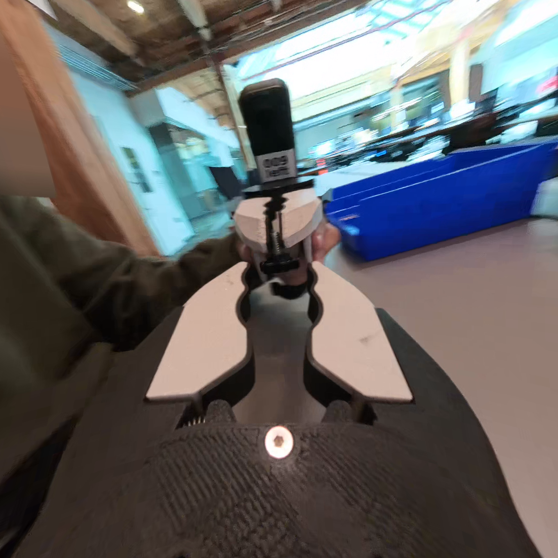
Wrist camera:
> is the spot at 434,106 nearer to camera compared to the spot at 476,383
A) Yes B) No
B
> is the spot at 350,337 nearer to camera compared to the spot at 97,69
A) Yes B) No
A
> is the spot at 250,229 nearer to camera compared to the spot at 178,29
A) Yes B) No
A
